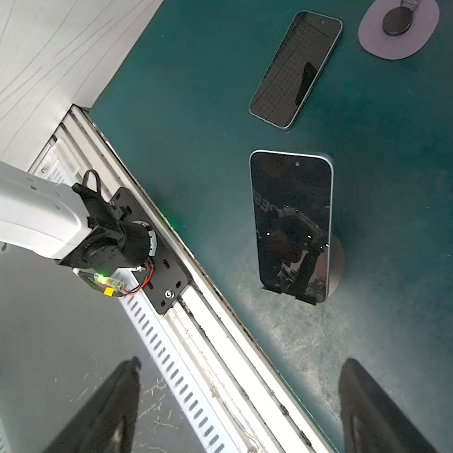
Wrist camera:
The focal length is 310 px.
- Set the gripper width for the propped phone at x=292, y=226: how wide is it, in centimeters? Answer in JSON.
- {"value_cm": 6.9}
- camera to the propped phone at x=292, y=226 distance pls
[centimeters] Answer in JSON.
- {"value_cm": 27.5}
